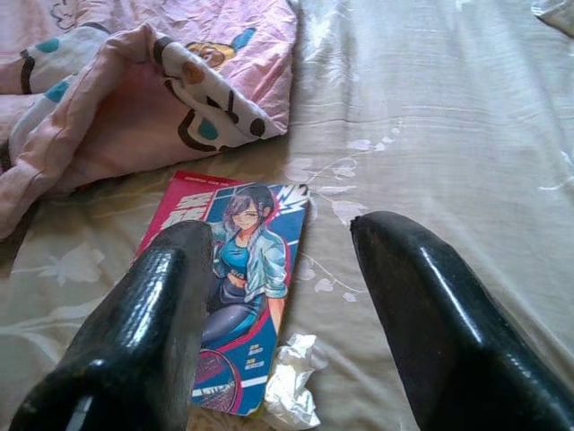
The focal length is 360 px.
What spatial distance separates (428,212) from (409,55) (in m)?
0.18

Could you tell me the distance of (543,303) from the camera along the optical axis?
228 millimetres

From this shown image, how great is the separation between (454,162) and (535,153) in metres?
0.06

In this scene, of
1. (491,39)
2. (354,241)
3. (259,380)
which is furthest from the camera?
(491,39)

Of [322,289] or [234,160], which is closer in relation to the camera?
[322,289]

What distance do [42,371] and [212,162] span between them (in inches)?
7.86

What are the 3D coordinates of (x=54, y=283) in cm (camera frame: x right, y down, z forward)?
(-17.9, 5.4, 27.6)

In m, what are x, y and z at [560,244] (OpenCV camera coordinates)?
(0.188, 0.021, 0.245)

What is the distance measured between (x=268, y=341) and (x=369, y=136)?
193 millimetres

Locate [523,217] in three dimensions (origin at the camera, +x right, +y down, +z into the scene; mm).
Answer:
(171, 3, 258)

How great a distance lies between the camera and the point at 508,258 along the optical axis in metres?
0.24

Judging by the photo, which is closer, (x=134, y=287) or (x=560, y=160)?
(x=134, y=287)

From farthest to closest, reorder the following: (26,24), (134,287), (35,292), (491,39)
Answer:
(26,24)
(491,39)
(35,292)
(134,287)

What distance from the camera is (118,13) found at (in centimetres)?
39.8

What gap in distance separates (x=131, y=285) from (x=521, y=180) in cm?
29.8

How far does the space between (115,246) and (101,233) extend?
1.9 centimetres

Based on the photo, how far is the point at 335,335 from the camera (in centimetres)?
23.7

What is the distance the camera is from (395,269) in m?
0.08

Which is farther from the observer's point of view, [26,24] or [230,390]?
[26,24]

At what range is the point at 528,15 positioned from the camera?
363mm

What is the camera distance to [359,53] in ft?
1.21

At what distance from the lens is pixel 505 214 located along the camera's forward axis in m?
0.26

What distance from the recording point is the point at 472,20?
0.37 m
